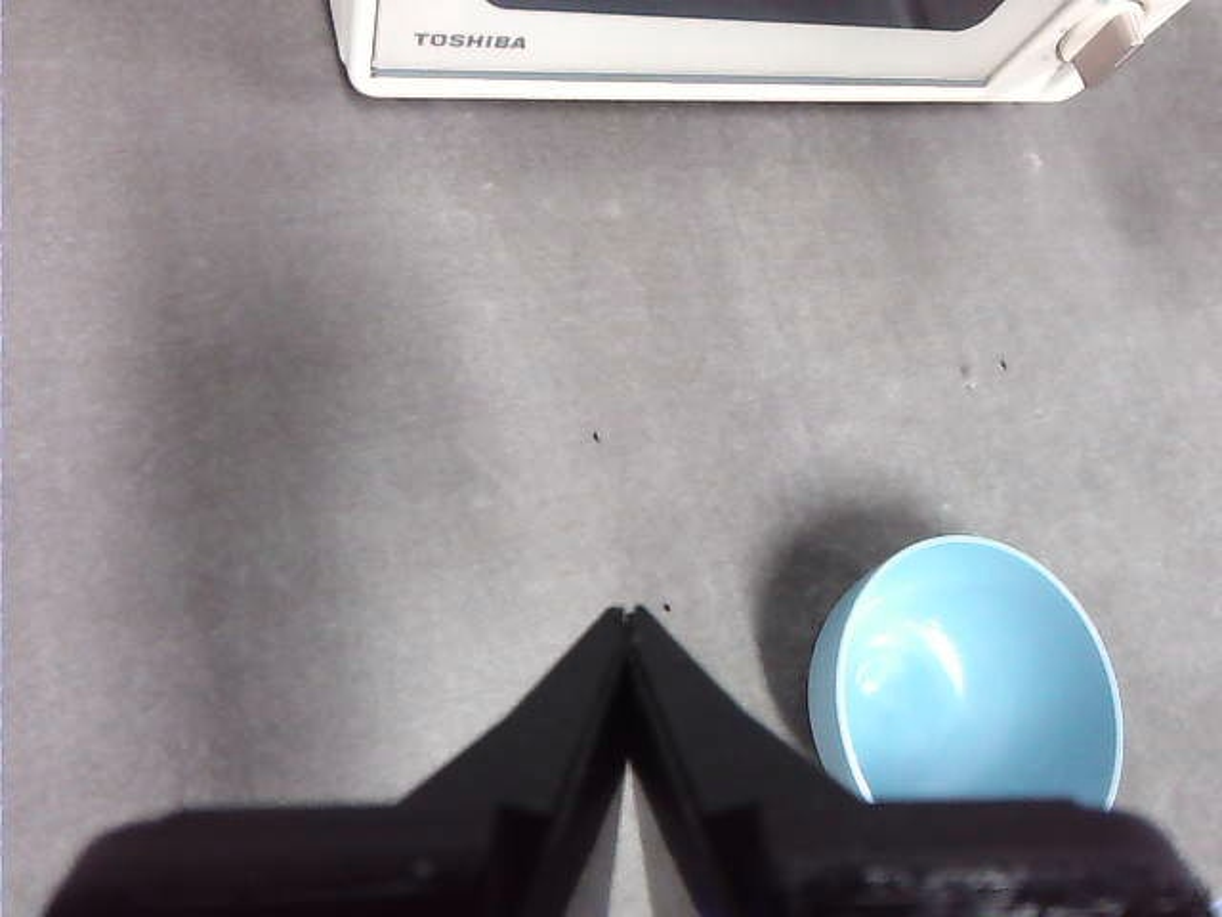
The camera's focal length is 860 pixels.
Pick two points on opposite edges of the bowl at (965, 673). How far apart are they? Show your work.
Actual size ≈ 11.5 cm
Edges: (810, 665), (1114, 673)
Size in pixels = √((1114 − 810)² + (673 − 665)²) = 304 px
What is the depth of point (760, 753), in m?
0.087
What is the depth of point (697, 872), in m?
0.076
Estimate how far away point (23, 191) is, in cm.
30.2
